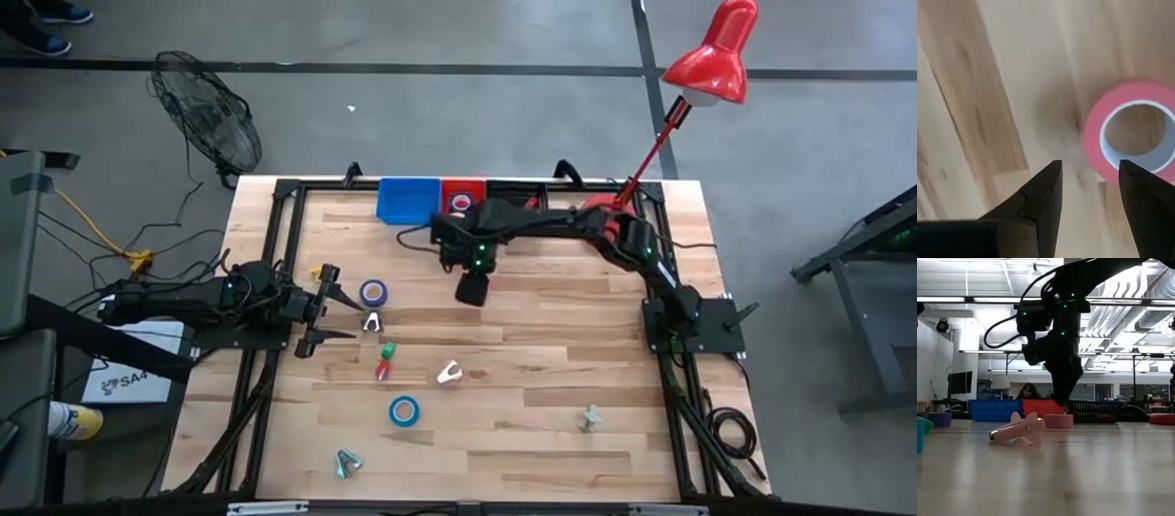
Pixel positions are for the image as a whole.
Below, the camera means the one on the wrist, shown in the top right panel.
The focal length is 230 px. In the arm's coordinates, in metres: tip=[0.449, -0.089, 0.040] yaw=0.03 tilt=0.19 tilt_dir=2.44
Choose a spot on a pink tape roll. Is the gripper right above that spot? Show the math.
Pink tape roll: at (1140, 134)
Spot straight below the gripper: (1095, 153)
Offset right in the image ≈ 0.027 m
Offset up in the image ≈ 0.006 m
Image right, in the arm's axes = (cos(yaw), sin(yaw)) = (cos(0.03), sin(0.03)) = (1.000, 0.030)
Image up, in the arm's axes = (-sin(yaw), cos(yaw)) = (-0.030, 1.000)
Move = offset right × image right + offset up × image up = 0.027 × (1.000, 0.030) + 0.006 × (-0.030, 1.000) = (0.027, 0.007) m
Goal = tip + move = (0.449, -0.089) + (0.027, 0.007) = (0.476, -0.082) m
Distance to move = √(0.027² + 0.007²) = 0.028 m
Lined up (within 0.02 m)? 0.028 ≥ 0.02, so no
